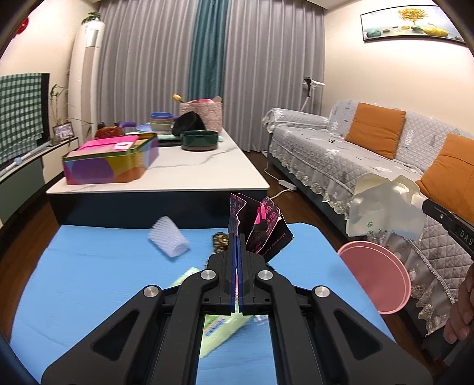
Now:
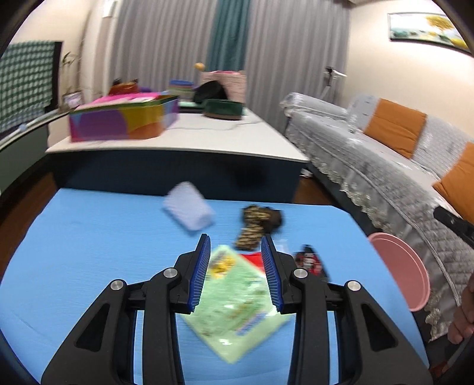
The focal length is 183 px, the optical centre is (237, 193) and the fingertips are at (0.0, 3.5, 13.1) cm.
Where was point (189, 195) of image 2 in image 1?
[168, 228]
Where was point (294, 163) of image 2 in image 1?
[257, 192]
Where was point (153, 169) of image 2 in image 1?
[138, 207]
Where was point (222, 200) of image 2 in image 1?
[198, 229]
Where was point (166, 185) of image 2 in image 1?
[151, 219]
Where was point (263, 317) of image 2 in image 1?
[224, 322]
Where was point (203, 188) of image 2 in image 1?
[181, 219]
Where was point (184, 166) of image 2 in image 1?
[163, 202]
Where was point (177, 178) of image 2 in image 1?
[158, 212]
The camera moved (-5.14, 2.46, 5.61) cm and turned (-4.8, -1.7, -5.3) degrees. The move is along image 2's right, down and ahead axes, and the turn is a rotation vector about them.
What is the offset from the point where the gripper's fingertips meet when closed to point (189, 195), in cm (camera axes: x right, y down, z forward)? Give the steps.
In image 1: (168, 228)
Lens distortion: too large to triangulate
Estimated depth ≈ 29.1 cm
Right of the camera ≈ -7.8 cm
Down from the camera ≈ 0.4 cm
From the fingertips = (right, down, depth) − fingertips = (-7.8, 0.4, 29.1) − (0.0, 3.5, 13.1) = (-7.8, -3.1, 16.0) cm
Between the fingers? no
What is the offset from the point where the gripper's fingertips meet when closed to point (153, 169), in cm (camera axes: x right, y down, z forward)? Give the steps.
In image 1: (138, 207)
Lens distortion: too large to triangulate
Estimated depth ≈ 29.8 cm
Right of the camera ≈ -14.8 cm
Down from the camera ≈ -4.2 cm
From the fingertips = (right, down, depth) − fingertips = (-14.8, -4.2, 29.8) − (0.0, 3.5, 13.1) = (-14.8, -7.7, 16.7) cm
Between the fingers? no
